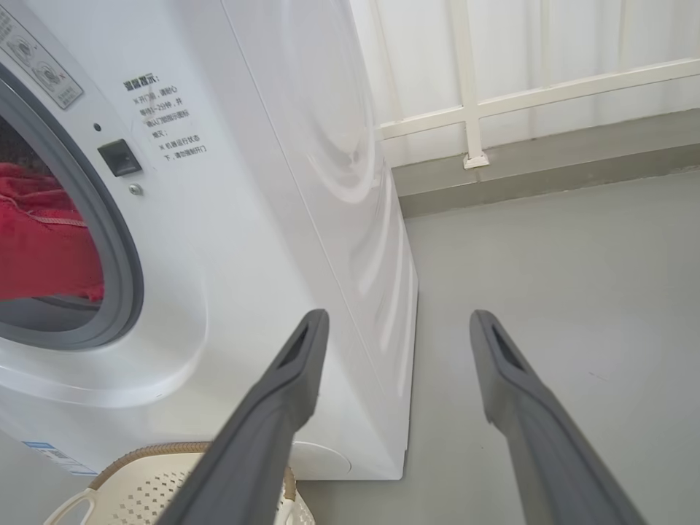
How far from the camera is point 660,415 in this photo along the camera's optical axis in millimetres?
395

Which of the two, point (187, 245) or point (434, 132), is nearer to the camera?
point (187, 245)

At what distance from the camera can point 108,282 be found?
31.9cm

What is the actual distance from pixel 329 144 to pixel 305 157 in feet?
0.213

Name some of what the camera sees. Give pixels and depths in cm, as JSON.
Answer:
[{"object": "raised grey kerb", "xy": [614, 149], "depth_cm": 82.3}]

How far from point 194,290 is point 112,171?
0.330 feet

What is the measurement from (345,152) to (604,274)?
52.4cm

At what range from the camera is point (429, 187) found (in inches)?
37.13

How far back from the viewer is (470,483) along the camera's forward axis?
0.415 m

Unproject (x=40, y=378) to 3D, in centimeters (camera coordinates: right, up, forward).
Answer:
(-36.1, -13.6, 44.2)

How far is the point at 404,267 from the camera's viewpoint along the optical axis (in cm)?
61.7

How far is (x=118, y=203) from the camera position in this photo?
271 millimetres

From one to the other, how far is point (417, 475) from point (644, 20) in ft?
3.520

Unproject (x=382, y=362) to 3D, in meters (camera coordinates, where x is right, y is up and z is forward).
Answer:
(0.037, -0.115, 0.411)

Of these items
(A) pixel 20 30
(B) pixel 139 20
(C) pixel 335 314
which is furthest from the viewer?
(C) pixel 335 314

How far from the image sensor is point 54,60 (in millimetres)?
215

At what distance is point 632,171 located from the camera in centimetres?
79.9
